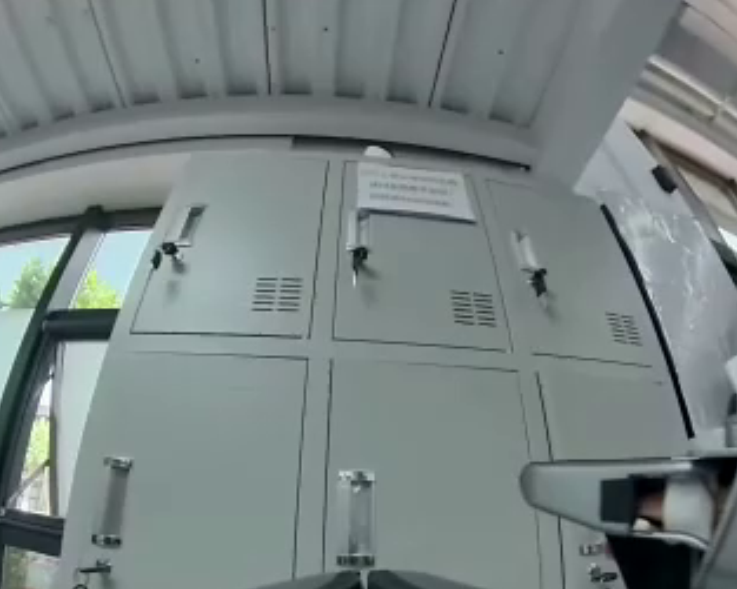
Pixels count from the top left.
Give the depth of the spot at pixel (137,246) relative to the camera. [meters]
1.648 meters.
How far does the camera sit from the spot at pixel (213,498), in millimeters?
327 millimeters.
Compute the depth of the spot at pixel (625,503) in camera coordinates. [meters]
0.113 meters.
